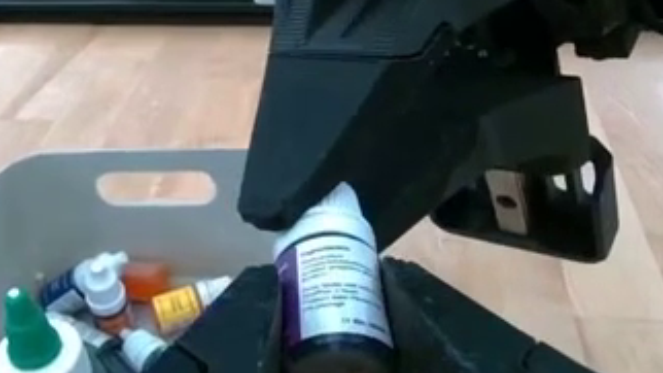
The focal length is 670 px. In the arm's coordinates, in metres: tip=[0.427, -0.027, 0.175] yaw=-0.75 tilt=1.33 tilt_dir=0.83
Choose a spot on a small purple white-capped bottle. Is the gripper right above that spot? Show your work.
Small purple white-capped bottle: pixel (334, 303)
Going straight down, the gripper lands at: (324, 280)
Offset right in the picture ≈ 0.000 m
Offset up in the picture ≈ -0.011 m
Picture right, in the arm's axes = (cos(yaw), sin(yaw)) = (cos(-0.75), sin(-0.75)) = (0.732, -0.682)
Picture up, in the arm's axes = (-sin(yaw), cos(yaw)) = (0.682, 0.732)
Move = offset right × picture right + offset up × picture up = 0.000 × (0.732, -0.682) + (-0.011) × (0.682, 0.732) = (-0.008, -0.008) m
Target = tip + move = (0.427, -0.027) + (-0.008, -0.008) = (0.419, -0.035) m
Length of the move = √((-0.008)² + (-0.008)²) = 0.011 m
Lined up (within 0.02 m)? 0.011 < 0.02, so yes
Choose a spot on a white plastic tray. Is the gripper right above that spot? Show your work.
White plastic tray: pixel (42, 207)
Going straight down, the gripper lands at: (324, 280)
Offset right in the picture ≈ -0.123 m
Offset up in the picture ≈ 0.174 m
Picture right, in the arm's axes = (cos(yaw), sin(yaw)) = (cos(-0.75), sin(-0.75)) = (0.732, -0.682)
Picture up, in the arm's axes = (-sin(yaw), cos(yaw)) = (0.682, 0.732)
Move = offset right × picture right + offset up × picture up = -0.123 × (0.732, -0.682) + 0.174 × (0.682, 0.732) = (0.029, 0.211) m
Target = tip + move = (0.427, -0.027) + (0.029, 0.211) = (0.456, 0.184) m
Length of the move = √(0.029² + 0.211²) = 0.213 m
Lined up (within 0.02 m)? 0.213 ≥ 0.02, so no
